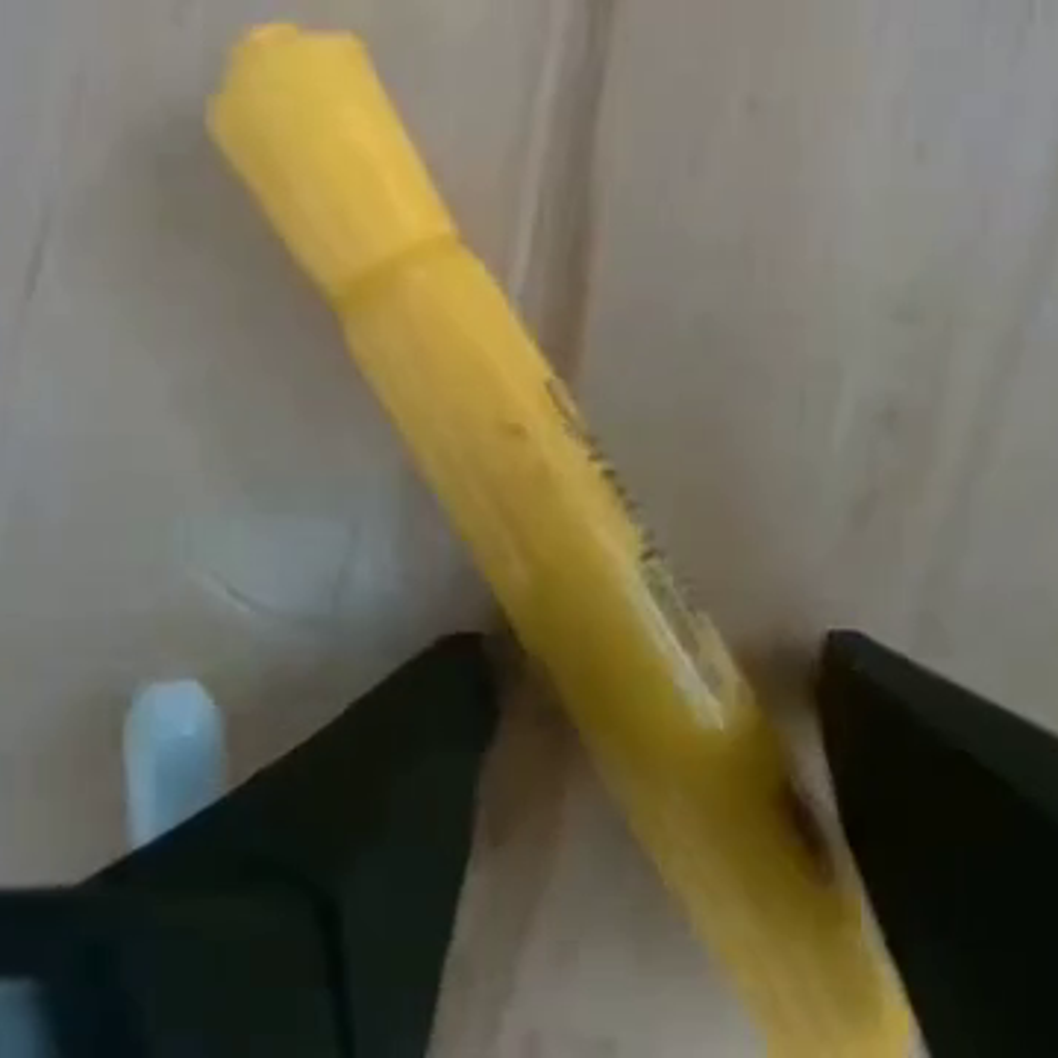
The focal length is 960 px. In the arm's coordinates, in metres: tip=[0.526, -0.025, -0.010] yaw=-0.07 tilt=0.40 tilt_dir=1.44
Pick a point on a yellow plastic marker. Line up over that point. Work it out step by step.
Yellow plastic marker: at (492, 504)
Where the gripper would land: (666, 686)
Gap right in the picture ≈ -0.018 m
Gap up in the picture ≈ 0.019 m
Picture right, in the arm's axes = (cos(yaw), sin(yaw)) = (cos(-0.07), sin(-0.07)) = (0.998, -0.070)
Picture up, in the arm's axes = (-sin(yaw), cos(yaw)) = (0.070, 0.998)
Move = gap right * picture right + gap up * picture up = -0.018 * (0.998, -0.070) + 0.019 * (0.070, 0.998) = (-0.017, 0.020) m
Target = tip + move = (0.526, -0.025) + (-0.017, 0.020) = (0.509, -0.005) m
Distance to move = sqrt((-0.017)^2 + 0.020^2) = 0.026 m
Already lined up (within 0.02 m)? 0.026 >= 0.02, so no
